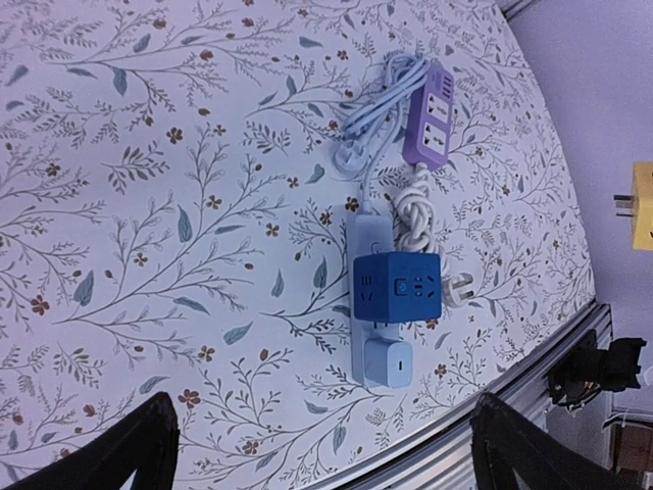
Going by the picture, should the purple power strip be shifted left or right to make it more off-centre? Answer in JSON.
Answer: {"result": "right"}
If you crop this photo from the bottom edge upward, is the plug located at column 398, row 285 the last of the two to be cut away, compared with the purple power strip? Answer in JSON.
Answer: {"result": "no"}
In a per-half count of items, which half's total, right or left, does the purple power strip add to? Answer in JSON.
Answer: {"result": "right"}
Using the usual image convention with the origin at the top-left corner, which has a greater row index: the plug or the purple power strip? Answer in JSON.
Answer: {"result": "the plug"}
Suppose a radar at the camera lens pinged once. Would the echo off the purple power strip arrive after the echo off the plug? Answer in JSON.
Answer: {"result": "yes"}
